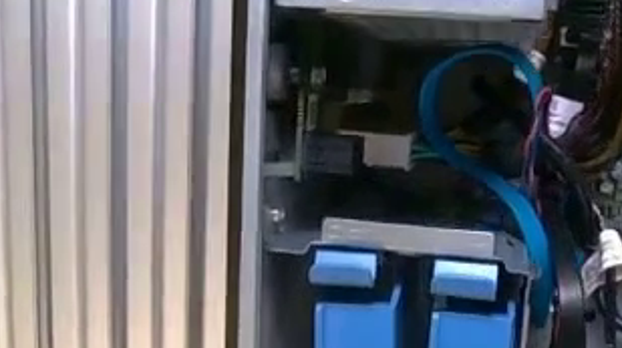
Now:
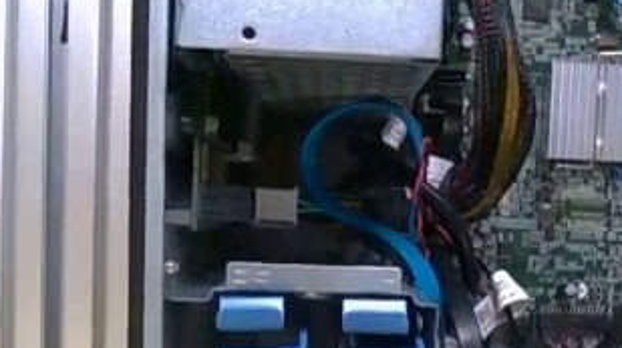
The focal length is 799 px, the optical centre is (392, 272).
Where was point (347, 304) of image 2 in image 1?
[438, 265]
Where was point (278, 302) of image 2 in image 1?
[371, 259]
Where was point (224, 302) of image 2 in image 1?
[319, 256]
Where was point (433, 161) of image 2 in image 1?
[562, 104]
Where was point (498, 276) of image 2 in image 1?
[605, 235]
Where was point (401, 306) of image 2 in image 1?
[492, 271]
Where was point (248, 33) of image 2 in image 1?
out of view
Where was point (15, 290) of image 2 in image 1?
[164, 208]
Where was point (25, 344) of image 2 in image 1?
[172, 258]
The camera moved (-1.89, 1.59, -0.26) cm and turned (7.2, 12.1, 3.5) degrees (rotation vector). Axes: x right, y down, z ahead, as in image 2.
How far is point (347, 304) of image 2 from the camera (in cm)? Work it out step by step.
Same point in image 1: (438, 265)
Lens distortion: small
Without the rotation = (438, 265) rotated by (-7.2, -12.1, -3.5) degrees = (270, 369)
Parallax in x = 270 − 347 = -77 px
Pixels from centre = 270 − 392 = -122 px
Depth = (focal length × move right − pixels from centre × move ahead) ÷ parallax = (799 × (-1.89) − (-122) × (-0.26)) ÷ (-77) = (-1510.11 − 31.72) ÷ (-77) = -1541.83 ÷ (-77) = 20.0 cm
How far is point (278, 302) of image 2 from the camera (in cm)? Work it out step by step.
Same point in image 1: (371, 259)
Lens distortion: small
Without the rotation = (371, 259) rotated by (-7.2, -12.1, -3.5) degrees = (200, 368)
Parallax in x = 200 − 278 = -78 px
Pixels from centre = 200 − 392 = -192 px
Depth = (focal length × move right − pixels from centre × move ahead) ÷ parallax = (799 × (-1.89) − (-192) × (-0.26)) ÷ (-78) = (-1510.11 − 49.92) ÷ (-78) = -1560.03 ÷ (-78) = 20.0 cm
